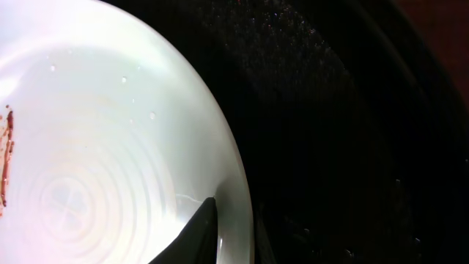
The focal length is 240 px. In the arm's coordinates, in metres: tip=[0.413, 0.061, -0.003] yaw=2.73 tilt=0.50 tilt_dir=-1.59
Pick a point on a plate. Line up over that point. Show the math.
Plate: at (126, 153)
Going straight down, the gripper lands at: (231, 218)
Offset right in the picture ≈ -0.048 m
Offset up in the picture ≈ 0.025 m
Picture right, in the arm's axes = (cos(yaw), sin(yaw)) = (cos(2.73), sin(2.73)) = (-0.916, 0.400)
Picture up, in the arm's axes = (-sin(yaw), cos(yaw)) = (-0.400, -0.916)
Move = offset right × picture right + offset up × picture up = -0.048 × (-0.916, 0.400) + 0.025 × (-0.400, -0.916) = (0.034, -0.042) m
Target = tip + move = (0.413, 0.061) + (0.034, -0.042) = (0.447, 0.019) m
Distance to move = √(0.034² + (-0.042)²) = 0.054 m
Lined up before the move (within 0.02 m)? 0.054 ≥ 0.02, so no
